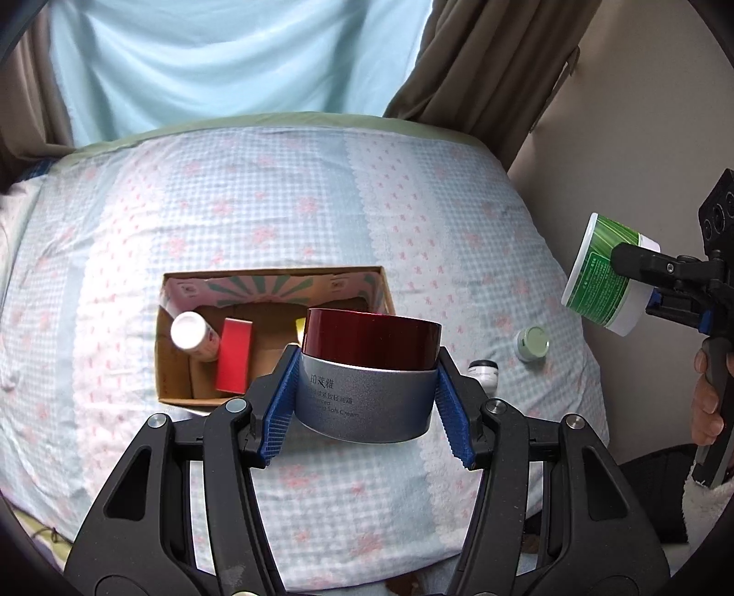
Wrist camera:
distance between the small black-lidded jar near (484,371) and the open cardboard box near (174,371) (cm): 46.5
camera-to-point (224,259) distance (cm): 44.5
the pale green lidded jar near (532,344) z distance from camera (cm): 46.4
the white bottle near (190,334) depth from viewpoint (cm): 28.2
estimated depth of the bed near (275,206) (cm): 51.7
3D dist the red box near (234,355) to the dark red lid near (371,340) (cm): 32.6
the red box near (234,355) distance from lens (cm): 34.6
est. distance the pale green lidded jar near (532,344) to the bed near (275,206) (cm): 56.3
